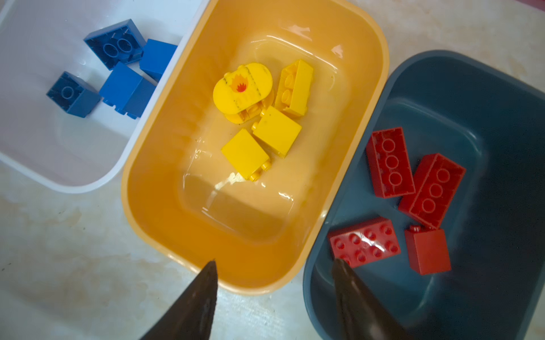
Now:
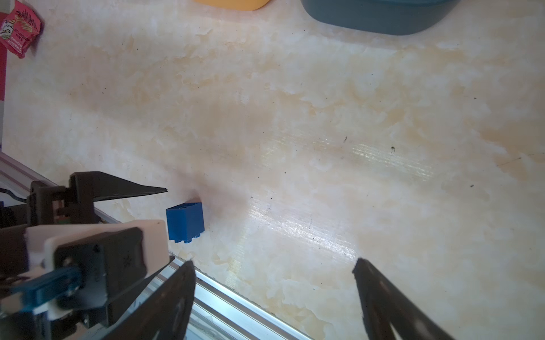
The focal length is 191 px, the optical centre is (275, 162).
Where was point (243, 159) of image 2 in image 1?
out of view
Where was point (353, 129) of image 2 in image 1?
out of view
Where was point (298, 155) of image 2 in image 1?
out of view
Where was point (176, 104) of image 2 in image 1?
[133, 320]
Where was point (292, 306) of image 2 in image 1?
out of view
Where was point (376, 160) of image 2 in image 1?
out of view
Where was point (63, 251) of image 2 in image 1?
moved
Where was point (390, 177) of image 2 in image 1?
out of view
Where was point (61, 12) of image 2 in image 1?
out of view
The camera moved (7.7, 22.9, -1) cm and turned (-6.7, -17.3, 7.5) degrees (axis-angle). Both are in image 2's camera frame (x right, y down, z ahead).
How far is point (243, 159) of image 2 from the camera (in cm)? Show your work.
Match in image 1: out of view, so can't triangulate
Depth by eye ~ 24.3 cm
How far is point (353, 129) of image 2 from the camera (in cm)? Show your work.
Match in image 1: out of view, so can't triangulate
Depth by eye ~ 20.0 cm
